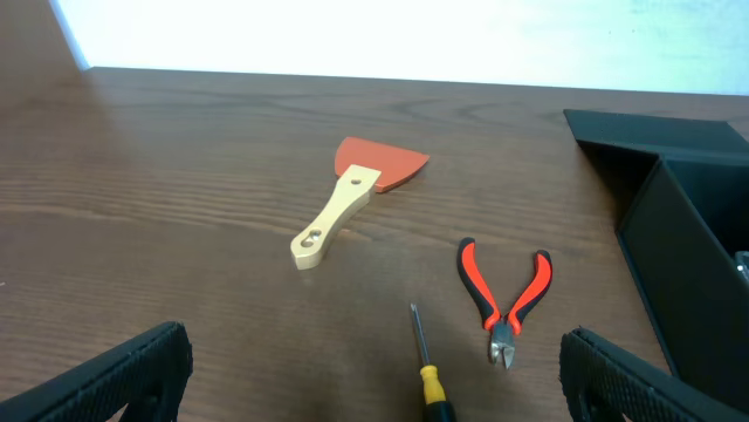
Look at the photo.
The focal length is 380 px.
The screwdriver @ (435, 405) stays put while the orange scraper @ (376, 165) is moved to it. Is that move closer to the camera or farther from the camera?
closer

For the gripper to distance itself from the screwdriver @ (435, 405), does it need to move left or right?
left

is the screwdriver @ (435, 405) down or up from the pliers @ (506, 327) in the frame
down

